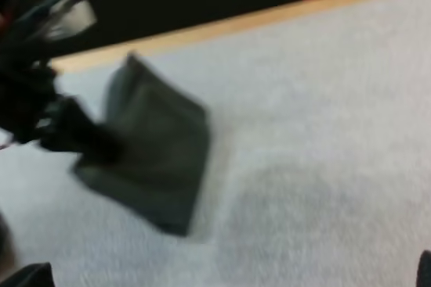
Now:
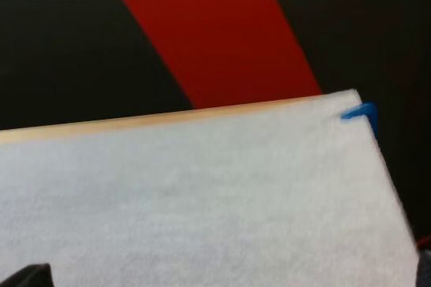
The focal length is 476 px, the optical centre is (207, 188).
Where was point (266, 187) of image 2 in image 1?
[387, 103]
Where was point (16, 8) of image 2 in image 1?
out of view
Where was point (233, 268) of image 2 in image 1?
[352, 210]
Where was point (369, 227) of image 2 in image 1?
out of view
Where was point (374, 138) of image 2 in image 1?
out of view
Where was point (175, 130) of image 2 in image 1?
[273, 33]
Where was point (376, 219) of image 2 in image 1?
out of view
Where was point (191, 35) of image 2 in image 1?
out of view
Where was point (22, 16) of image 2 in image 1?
out of view
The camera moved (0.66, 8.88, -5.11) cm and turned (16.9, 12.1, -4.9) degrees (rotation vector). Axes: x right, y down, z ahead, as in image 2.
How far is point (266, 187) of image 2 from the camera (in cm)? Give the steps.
Same point in image 1: (387, 103)
Lens distortion: small
With the camera's turn undone = (387, 103) rotated by (-16.9, -12.1, 4.9) degrees = (278, 256)
Parallax in y = 256 − 187 = 69 px
Pixels from centre = 256 − 188 = 68 px
Depth = (focal length × move down − pixels from centre × move ahead) ÷ parallax = (476 × 8.88 − 68 × (-5.11)) ÷ 69 = (4226.88 − (-347.48)) ÷ 69 = 4574.36 ÷ 69 = 66.3 cm
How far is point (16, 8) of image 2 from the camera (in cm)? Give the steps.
Same point in image 1: out of view, so can't triangulate
Depth ≈ 102.5 cm
